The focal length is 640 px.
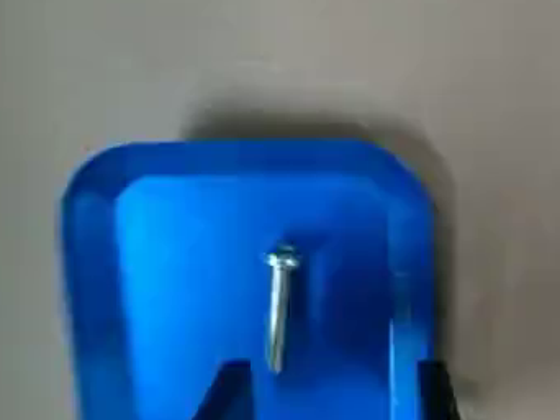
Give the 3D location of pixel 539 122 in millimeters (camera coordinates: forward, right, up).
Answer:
(137, 59, 20)

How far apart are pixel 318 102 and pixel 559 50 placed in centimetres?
5.8

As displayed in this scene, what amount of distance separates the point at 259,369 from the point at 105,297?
46 millimetres

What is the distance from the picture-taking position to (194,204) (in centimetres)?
16.8

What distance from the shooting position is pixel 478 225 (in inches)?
5.86

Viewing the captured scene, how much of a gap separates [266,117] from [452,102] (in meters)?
0.048

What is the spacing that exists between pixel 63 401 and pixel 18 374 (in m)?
0.018

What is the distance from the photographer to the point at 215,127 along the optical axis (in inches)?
6.70

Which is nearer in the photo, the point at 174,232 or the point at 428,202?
the point at 428,202

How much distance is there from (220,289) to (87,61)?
7.2cm

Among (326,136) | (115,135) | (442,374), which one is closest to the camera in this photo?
(442,374)

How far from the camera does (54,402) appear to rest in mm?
221

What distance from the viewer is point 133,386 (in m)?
0.189

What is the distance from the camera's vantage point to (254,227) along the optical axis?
164mm

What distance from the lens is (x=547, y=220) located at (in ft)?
0.465

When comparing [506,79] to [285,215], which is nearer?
[506,79]

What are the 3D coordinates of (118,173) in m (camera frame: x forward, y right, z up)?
(0.171, -0.041, 0.010)

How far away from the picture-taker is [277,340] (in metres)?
0.167

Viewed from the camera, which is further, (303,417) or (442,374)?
(303,417)

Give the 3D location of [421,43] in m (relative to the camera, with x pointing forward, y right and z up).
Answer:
(0.142, 0.033, 0.039)

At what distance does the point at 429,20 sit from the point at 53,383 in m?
0.164

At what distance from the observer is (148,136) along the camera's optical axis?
0.179m

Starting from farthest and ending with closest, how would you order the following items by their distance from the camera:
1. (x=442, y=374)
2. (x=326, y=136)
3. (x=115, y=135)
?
(x=115, y=135) > (x=326, y=136) > (x=442, y=374)
